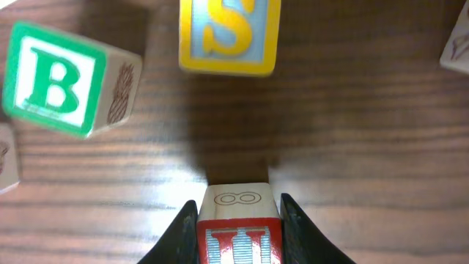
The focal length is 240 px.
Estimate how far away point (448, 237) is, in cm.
11.9
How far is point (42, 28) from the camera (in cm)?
7.2
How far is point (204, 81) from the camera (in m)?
0.104
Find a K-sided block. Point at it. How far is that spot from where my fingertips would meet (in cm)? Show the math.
Where the fingertips would meet: pixel (231, 218), depth ≈ 9.5 cm
K-sided block: pixel (238, 222), depth ≈ 7.8 cm
Ahead = object depth - fingertip depth = 7.8 - 9.5 = -1.7 cm
Right of the fingertips ≈ 0.2 cm
Down from the fingertips ≈ -0.5 cm
Straight-line distance = √(ahead² + right² + down²) = √((-1.7)² + 0.2² + (-0.5)²) = 1.8 cm
